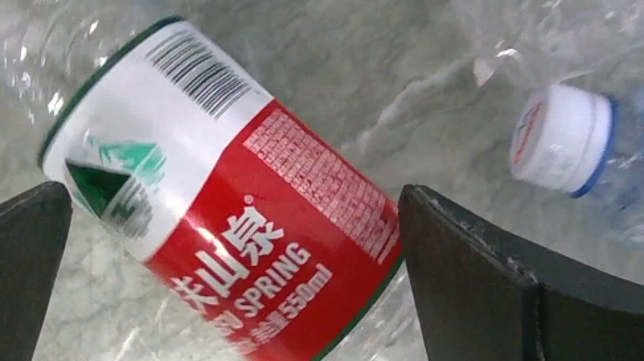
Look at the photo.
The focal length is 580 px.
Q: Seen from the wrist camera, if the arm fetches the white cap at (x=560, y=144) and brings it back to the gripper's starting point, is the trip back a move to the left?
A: Yes.
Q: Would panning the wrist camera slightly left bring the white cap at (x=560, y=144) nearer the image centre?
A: No.
